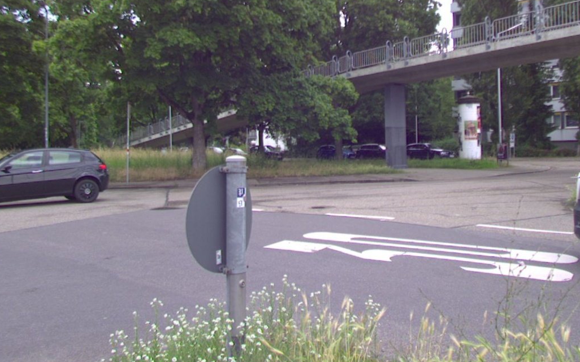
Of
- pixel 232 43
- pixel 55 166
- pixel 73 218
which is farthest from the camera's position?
pixel 232 43

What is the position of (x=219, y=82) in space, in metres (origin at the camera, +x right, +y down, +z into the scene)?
(-2.82, -3.88, 22.50)

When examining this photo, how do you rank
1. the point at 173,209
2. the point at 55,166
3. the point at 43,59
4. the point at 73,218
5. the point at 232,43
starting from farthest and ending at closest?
the point at 43,59 > the point at 232,43 > the point at 55,166 > the point at 173,209 > the point at 73,218

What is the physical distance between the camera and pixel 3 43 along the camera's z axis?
21258mm

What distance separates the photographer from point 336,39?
130 feet

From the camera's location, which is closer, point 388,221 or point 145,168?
point 388,221

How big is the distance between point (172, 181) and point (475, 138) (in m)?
20.4

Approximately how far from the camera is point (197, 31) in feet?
66.4

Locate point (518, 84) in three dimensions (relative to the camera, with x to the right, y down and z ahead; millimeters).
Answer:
(19318, -7927, 46925)

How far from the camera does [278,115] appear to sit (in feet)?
78.0

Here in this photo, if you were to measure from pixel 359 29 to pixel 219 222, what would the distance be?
2628 cm

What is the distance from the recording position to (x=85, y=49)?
2118 cm

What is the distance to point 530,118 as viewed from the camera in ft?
166

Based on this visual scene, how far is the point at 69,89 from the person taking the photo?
48.9 meters

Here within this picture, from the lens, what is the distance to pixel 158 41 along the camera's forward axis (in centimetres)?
1910

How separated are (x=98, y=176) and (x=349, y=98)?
15099 mm

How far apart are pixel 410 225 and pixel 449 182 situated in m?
12.5

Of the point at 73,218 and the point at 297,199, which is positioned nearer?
the point at 73,218

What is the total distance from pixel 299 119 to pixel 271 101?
148cm

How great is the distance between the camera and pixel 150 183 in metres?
24.0

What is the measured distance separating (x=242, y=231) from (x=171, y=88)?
49.8 ft

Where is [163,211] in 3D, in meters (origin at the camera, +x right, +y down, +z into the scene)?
(-2.84, 0.65, 12.81)

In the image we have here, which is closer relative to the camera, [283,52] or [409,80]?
[283,52]
